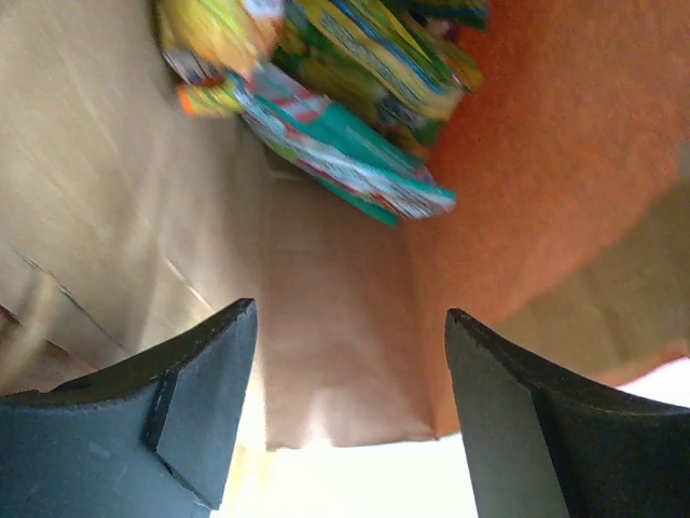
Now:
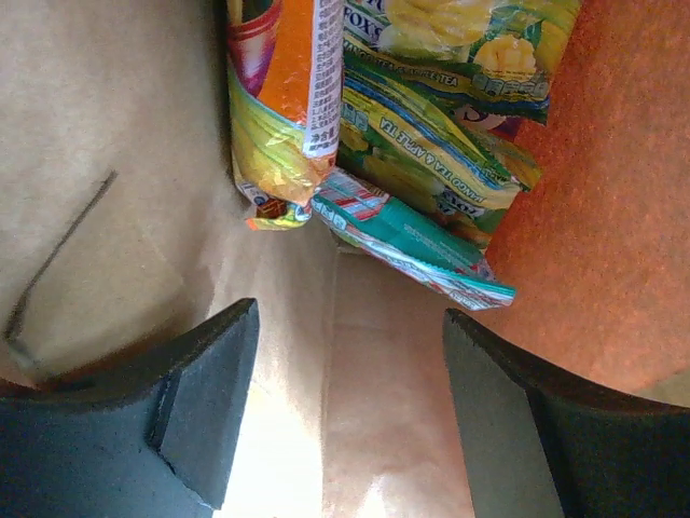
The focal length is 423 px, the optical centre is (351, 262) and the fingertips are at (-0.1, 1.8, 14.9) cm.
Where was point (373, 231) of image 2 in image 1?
[314, 133]
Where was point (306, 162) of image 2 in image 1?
[248, 19]
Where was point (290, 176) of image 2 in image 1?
[231, 35]
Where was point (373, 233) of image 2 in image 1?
[314, 135]
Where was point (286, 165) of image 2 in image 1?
[226, 19]
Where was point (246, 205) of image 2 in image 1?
[176, 81]
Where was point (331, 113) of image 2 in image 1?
out of view
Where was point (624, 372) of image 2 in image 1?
[556, 261]
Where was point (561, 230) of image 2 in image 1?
[496, 142]
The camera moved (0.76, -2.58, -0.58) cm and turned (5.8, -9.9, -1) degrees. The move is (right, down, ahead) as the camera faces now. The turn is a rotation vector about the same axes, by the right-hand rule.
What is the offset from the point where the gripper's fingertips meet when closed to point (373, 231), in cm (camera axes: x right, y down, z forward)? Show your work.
Same point in image 1: (314, 133)
Lens distortion: small
Corrected for the turn = (314, 133) rotated by (-5.8, 9.9, 1) degrees = (389, 179)
Disparity in y = 179 - 231 = -52 px
Pixels from centre = 179 - 262 = -83 px
Depth = (focal length * move down - pixels from centre * move ahead) / disparity = (423 * (-2.58) - (-83) * (-0.58)) / (-52) = (-1091.34 - 48.14) / (-52) = -1139.48 / (-52) = 21.9 cm
Right of the camera = (x - centre x) * depth / focal length = (373 - 351) * 21.9 / 423 = 1.1 cm
Down from the camera = (y - centre y) * depth / focal length = (231 - 262) * 21.9 / 423 = -1.6 cm
From the fingertips = (right, down, depth) - fingertips = (1.1, -1.6, 21.9) - (-0.1, 1.8, 14.9) = (1.2, -3.4, 7.0) cm
If I closed now, would that point be between the fingertips? no
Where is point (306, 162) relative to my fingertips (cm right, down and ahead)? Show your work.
Same point in image 1: (248, 19)
Lens distortion: small
Corrected for the turn = (248, 19) rotated by (-5.8, 9.9, 1) degrees = (330, 77)
Disparity in y = 77 - 162 = -85 px
Pixels from centre = 77 - 262 = -185 px
Depth = (focal length * move down - pixels from centre * move ahead) / disparity = (423 * (-2.58) - (-185) * (-0.58)) / (-85) = (-1091.34 - 107.3) / (-85) = -1198.64 / (-85) = 14.1 cm
Right of the camera = (x - centre x) * depth / focal length = (306 - 351) * 14.1 / 423 = -1.5 cm
Down from the camera = (y - centre y) * depth / focal length = (162 - 262) * 14.1 / 423 = -3.3 cm
From the fingertips = (right, down, depth) - fingertips = (-1.5, -3.3, 14.1) - (-0.1, 1.8, 14.9) = (-1.4, -5.1, -0.8) cm
If I closed now, would that point be between the fingertips? no
